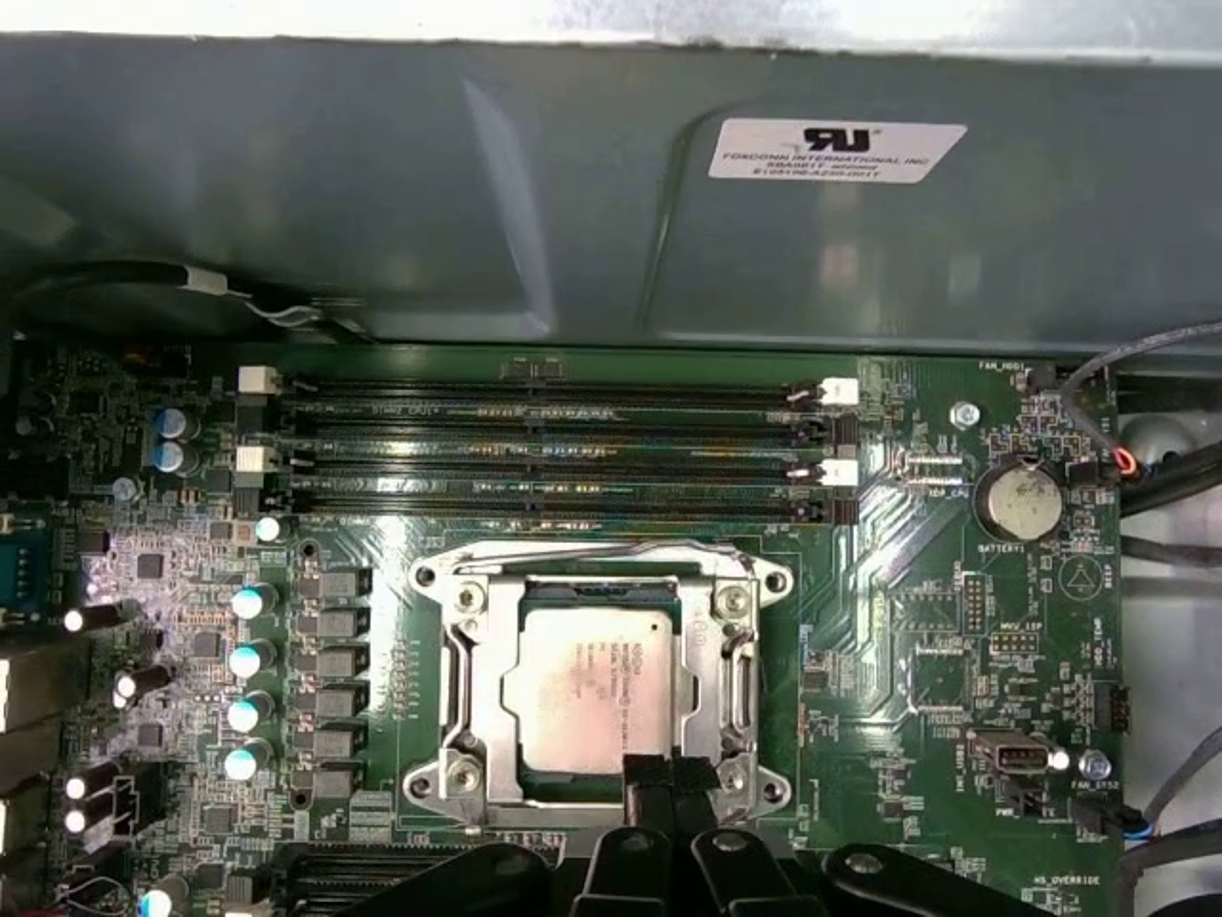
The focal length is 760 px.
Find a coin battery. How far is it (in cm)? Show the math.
Position in the image: (1016, 501)
Edges: (972, 499), (1062, 499)
Apparent size = 1062 - 972 = 90 px
Real size ≈ 2.3 cm
Depth = focal length * real size / apparent size = 760 * 2.3 / 90 = 19.4 cm
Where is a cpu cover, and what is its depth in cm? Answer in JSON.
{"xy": [489, 696], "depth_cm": 19.6}
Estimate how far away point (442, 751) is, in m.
0.196
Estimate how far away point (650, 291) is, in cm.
16.1
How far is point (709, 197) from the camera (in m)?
0.114
